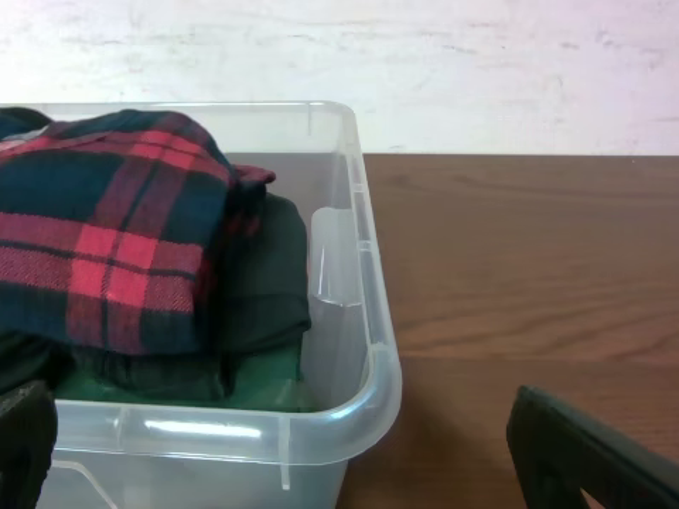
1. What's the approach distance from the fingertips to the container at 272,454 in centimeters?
1.8 cm
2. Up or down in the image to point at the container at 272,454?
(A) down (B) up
A
